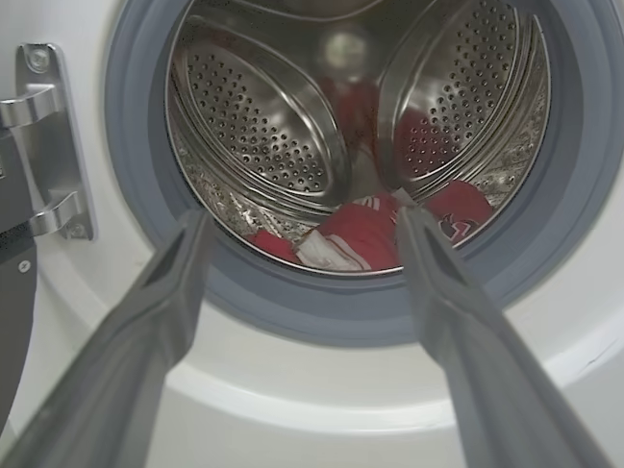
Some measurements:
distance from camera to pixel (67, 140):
31.7 cm.
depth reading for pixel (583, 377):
38.1 cm.
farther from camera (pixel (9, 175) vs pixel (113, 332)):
Pixel (9, 175).
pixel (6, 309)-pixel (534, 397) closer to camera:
Pixel (534, 397).
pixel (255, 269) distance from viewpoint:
42.9 cm.
